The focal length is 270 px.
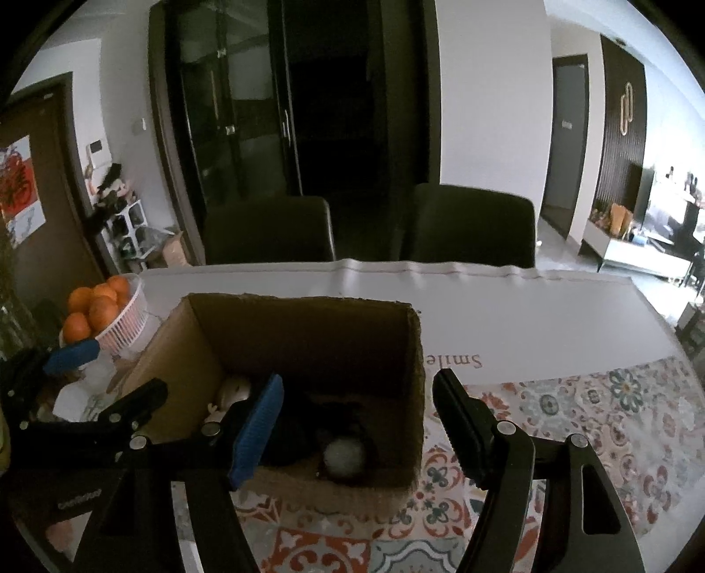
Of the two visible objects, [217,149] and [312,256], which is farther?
[217,149]

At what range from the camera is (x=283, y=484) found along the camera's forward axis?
0.125 metres

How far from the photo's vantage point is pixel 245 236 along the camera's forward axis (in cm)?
62.1

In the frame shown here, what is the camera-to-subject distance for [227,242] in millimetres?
631

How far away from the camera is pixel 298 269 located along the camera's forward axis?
0.556m

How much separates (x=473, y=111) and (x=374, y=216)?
0.825 meters

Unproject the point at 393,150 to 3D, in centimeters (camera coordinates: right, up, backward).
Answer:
(20.0, 81.7, -128.1)

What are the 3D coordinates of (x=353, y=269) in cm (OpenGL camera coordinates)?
(-0.5, 6.7, -53.9)

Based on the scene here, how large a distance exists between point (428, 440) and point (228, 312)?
25.1 centimetres

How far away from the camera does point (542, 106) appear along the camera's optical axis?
0.810m

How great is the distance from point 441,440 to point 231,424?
25.6cm

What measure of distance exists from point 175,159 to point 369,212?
1.250 meters

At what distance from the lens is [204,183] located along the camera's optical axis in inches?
53.99

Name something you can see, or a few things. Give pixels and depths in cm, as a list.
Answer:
- pale ball (344,456): 23.6 cm
- dark case (299,423): 26.4 cm

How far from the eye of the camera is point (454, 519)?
0.191 meters

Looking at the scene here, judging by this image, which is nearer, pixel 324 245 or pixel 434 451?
pixel 434 451

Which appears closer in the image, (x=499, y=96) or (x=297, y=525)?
(x=297, y=525)

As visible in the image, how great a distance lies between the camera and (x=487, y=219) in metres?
0.635
